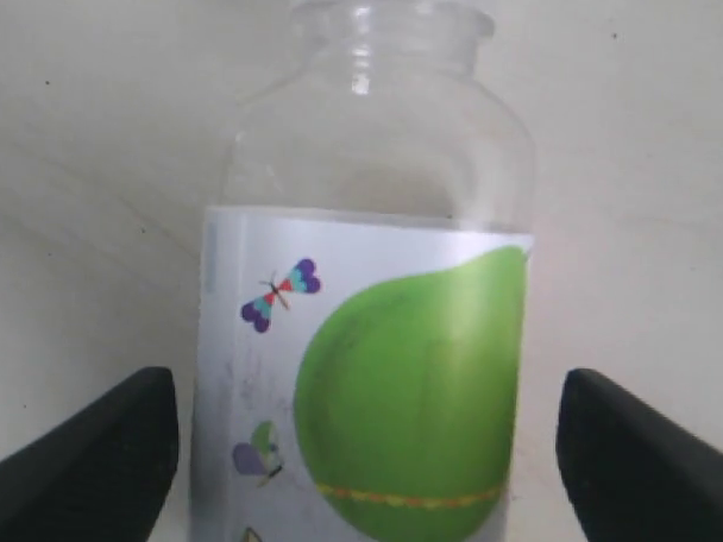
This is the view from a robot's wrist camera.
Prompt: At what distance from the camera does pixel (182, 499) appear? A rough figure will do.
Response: Looks like 0.18 m.

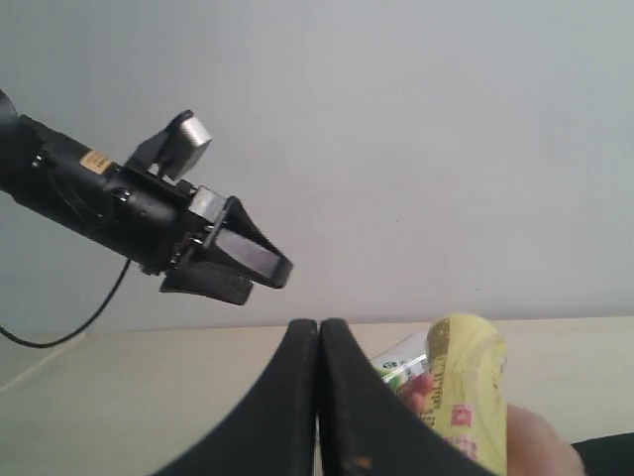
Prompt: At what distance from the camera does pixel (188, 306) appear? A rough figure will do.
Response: Looks like 0.95 m.

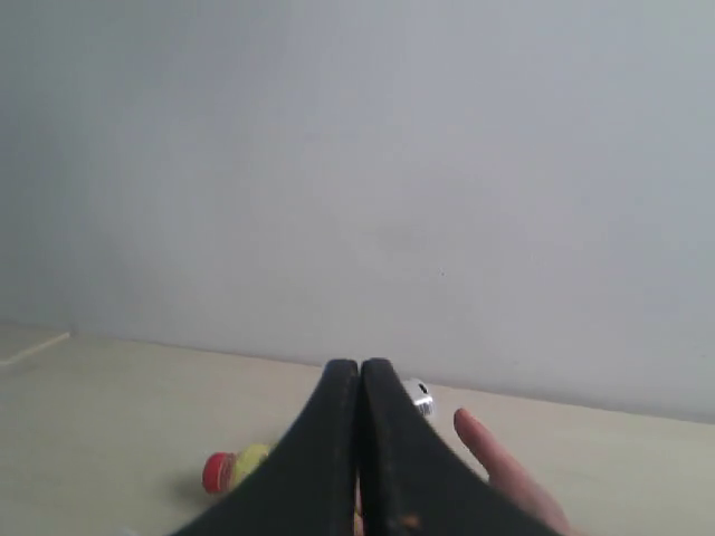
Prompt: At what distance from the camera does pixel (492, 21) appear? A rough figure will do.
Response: Looks like 0.63 m.

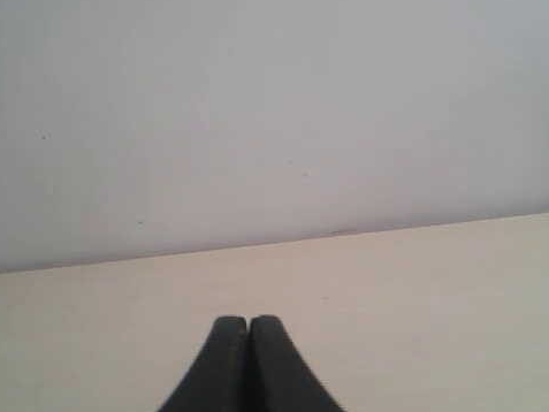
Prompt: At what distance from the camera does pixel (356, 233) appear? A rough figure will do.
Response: Looks like 0.76 m.

